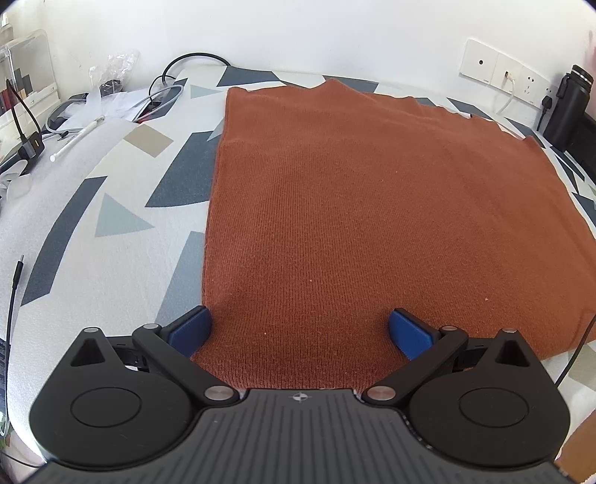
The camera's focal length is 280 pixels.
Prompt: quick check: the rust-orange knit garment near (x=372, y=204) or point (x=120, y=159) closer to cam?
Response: The rust-orange knit garment near (x=372, y=204)

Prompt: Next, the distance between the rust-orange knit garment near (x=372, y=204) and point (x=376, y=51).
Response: 415 millimetres

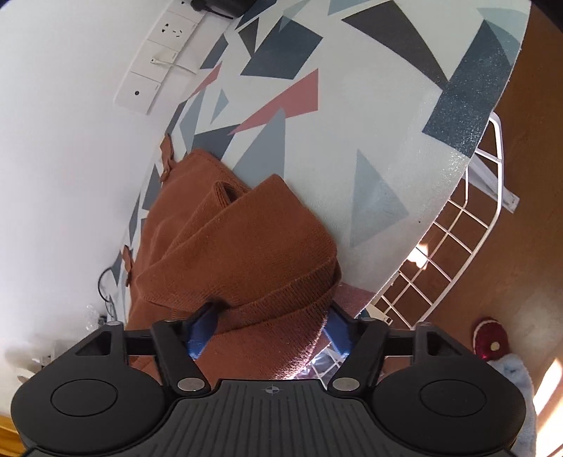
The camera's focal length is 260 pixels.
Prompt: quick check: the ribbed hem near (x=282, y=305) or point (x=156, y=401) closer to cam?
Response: Point (x=156, y=401)

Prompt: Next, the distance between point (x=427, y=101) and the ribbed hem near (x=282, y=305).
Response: 150 millimetres

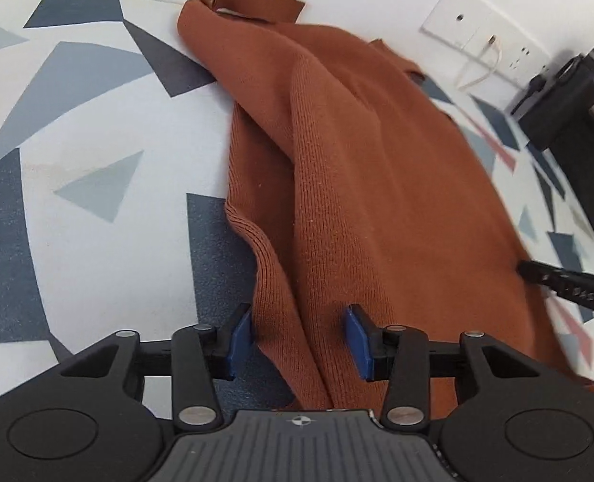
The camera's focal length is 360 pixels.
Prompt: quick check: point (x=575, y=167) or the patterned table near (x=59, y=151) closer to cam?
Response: The patterned table near (x=59, y=151)

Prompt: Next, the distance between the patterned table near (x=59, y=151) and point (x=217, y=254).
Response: 127 millimetres

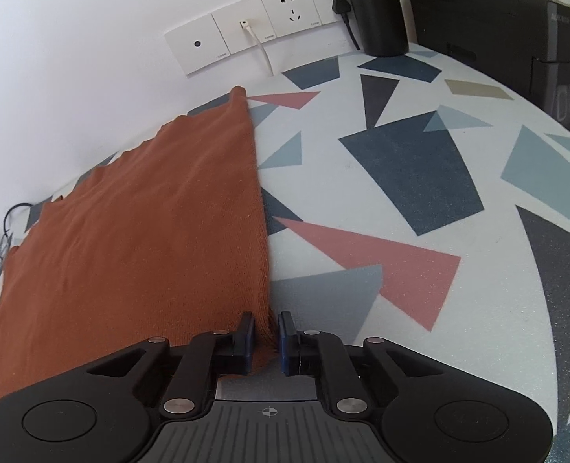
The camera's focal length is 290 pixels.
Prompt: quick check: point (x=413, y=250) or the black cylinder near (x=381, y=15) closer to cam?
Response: Point (x=413, y=250)

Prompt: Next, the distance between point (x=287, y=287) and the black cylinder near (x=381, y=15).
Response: 443 millimetres

